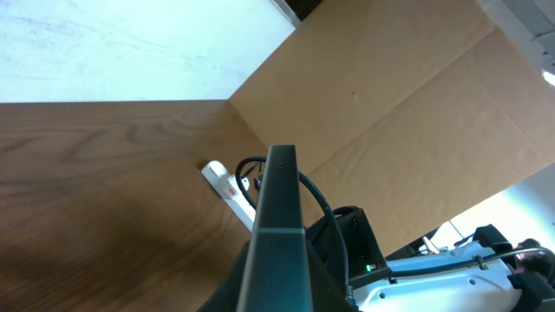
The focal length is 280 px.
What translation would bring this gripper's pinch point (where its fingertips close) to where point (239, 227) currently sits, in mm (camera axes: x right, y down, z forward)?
(-89, 126, 538)

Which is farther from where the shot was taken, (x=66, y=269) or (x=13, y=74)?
(x=13, y=74)

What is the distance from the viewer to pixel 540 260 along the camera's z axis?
289 millimetres

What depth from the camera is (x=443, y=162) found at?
88.7cm

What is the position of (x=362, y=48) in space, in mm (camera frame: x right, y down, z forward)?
(261, -339, 884)

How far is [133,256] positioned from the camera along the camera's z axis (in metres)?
0.398

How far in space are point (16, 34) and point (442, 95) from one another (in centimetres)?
95.2

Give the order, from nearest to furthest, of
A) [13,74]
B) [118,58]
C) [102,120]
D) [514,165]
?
[13,74]
[118,58]
[102,120]
[514,165]

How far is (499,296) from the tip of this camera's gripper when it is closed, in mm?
294

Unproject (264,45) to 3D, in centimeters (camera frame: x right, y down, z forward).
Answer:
(-5.0, -35.1, 88.8)

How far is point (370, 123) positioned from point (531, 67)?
1.447ft

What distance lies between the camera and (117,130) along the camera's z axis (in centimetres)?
53.2

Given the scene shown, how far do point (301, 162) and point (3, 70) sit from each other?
82.3 cm

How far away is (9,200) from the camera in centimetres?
32.6

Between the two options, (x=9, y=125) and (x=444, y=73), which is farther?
(x=444, y=73)

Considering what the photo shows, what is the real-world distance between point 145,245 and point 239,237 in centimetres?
22.4

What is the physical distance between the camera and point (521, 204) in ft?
8.848

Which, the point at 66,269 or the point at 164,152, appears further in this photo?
the point at 164,152

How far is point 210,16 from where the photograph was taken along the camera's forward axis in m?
0.569

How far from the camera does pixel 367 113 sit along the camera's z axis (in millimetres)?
928

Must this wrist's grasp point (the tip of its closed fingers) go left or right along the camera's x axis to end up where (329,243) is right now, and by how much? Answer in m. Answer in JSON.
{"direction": "right", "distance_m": 0.044}

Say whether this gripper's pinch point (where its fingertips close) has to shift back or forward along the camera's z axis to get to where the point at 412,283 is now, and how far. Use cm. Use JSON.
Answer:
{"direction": "forward", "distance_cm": 18.2}

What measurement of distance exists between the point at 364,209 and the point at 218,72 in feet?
2.219

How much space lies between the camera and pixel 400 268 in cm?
29.5

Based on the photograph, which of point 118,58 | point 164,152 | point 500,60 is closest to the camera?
point 118,58

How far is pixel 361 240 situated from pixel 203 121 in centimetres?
67.0

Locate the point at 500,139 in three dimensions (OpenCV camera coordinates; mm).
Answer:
(650, -52, 821)
